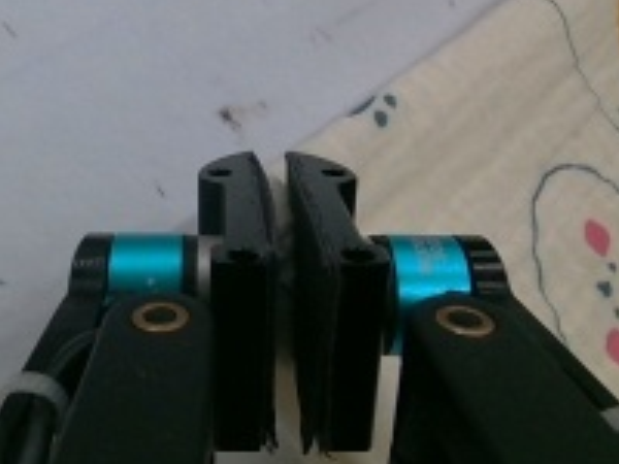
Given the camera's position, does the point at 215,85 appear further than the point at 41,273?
Yes

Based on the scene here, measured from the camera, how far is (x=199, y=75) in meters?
0.163

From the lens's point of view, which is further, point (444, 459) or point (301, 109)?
point (301, 109)

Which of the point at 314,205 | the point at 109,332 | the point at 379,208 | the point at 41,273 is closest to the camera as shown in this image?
the point at 109,332

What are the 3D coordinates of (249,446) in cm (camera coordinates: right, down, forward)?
(-0.8, 2.6, 8.5)

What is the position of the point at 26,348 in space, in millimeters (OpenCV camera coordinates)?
(-53, 22, 121)

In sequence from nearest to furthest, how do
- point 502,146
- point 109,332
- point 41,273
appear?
1. point 109,332
2. point 41,273
3. point 502,146

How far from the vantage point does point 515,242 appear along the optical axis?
6.48 inches

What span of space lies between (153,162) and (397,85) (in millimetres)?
66

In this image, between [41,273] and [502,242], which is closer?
[41,273]

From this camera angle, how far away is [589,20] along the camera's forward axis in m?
0.209

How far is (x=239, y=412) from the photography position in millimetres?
84

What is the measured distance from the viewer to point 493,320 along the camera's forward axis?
76 millimetres

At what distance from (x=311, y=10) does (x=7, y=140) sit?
0.301 ft

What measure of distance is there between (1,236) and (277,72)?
0.264 feet

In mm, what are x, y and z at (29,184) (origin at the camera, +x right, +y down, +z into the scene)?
(-60, -10, 136)

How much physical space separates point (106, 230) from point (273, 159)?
0.139ft

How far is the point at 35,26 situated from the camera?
155 millimetres

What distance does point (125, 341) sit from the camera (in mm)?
66

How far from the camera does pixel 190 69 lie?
0.536 ft

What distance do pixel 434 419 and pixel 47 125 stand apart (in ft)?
0.362

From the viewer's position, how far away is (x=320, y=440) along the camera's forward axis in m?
0.089

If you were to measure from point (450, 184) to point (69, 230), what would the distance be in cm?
9.1
